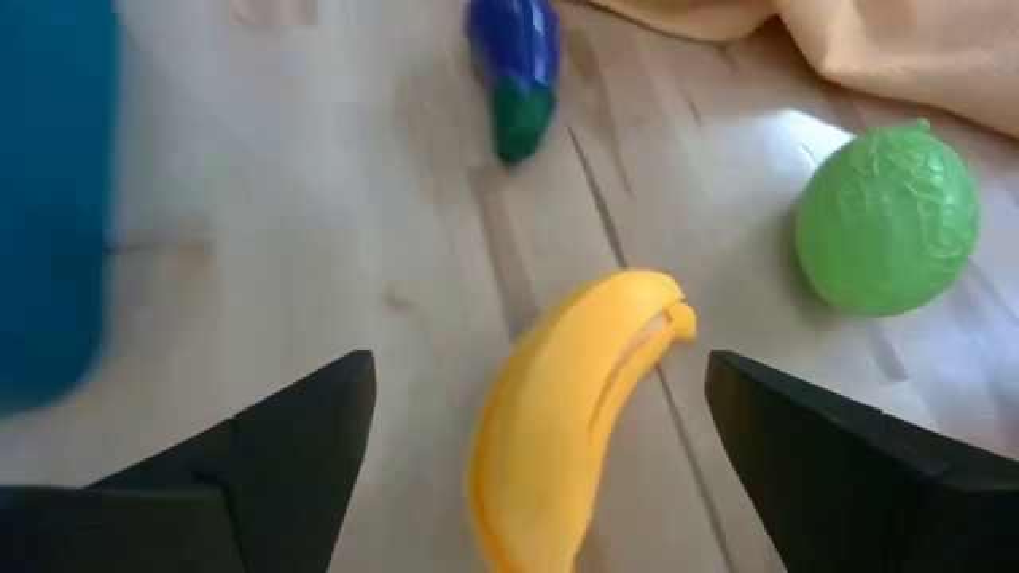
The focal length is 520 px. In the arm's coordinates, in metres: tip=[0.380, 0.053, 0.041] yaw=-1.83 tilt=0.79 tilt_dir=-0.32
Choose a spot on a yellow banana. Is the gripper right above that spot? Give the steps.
Yellow banana: at (593, 347)
Going straight down, the gripper lands at: (545, 392)
Gap right in the image ≈ 0.012 m
Gap up in the image ≈ 0.012 m
Image right, in the arm's axes = (cos(yaw), sin(yaw)) = (cos(-1.83), sin(-1.83)) = (-0.256, -0.967)
Image up, in the arm's axes = (-sin(yaw), cos(yaw)) = (0.967, -0.256)
Move = gap right · image right + gap up · image up = 0.012 · (-0.256, -0.967) + 0.012 · (0.967, -0.256) = (0.009, -0.015) m
Goal = tip + move = (0.380, 0.053) + (0.009, -0.015) = (0.389, 0.038) m
Distance to move = √(0.009² + (-0.015)²) = 0.017 m
Lined up (within 0.02 m)? 0.017 < 0.02, so yes
